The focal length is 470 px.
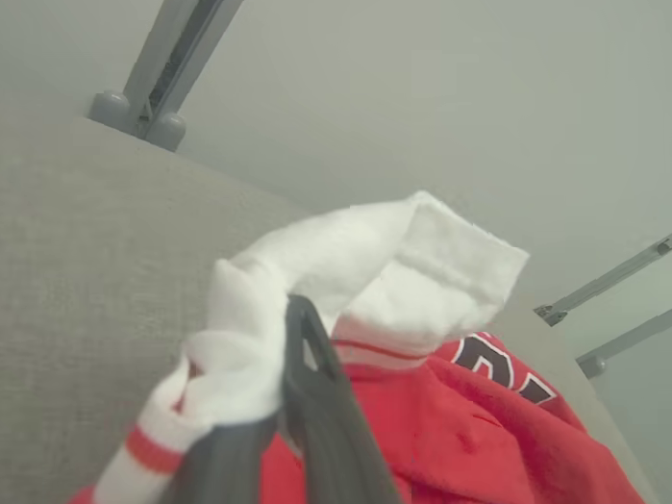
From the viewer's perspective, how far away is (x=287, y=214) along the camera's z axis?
0.37 meters

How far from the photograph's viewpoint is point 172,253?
25.5 cm

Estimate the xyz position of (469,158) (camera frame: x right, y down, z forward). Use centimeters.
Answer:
(20.1, -14.2, 74.1)

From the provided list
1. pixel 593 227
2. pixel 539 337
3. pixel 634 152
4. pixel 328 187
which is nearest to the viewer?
pixel 539 337

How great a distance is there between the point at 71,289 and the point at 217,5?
41.7 centimetres

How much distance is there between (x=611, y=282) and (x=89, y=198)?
3.685 ft

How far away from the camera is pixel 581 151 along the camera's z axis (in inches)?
30.75

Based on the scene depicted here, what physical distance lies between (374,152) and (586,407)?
42.3 cm

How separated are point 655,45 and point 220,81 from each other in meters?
0.58

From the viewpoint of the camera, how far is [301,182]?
704 mm

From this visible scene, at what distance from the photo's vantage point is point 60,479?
5.79 inches

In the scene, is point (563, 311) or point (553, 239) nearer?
point (553, 239)

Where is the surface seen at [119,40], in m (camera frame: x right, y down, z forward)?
(-0.232, -0.228, 0.491)

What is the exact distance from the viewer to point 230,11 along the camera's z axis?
510mm

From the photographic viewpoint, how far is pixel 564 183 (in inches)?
32.65

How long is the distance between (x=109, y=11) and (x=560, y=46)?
0.55 metres

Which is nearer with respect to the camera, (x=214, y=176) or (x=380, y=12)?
(x=214, y=176)

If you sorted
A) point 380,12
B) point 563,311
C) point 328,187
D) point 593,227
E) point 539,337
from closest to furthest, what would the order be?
point 380,12, point 539,337, point 328,187, point 593,227, point 563,311

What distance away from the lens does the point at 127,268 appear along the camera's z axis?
0.739ft

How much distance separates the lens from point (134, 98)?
54.6 centimetres

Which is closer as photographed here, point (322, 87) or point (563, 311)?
point (322, 87)

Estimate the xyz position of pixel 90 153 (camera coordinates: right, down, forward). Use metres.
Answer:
(-0.146, -0.059, 0.269)

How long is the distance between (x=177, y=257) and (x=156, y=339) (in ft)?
0.19
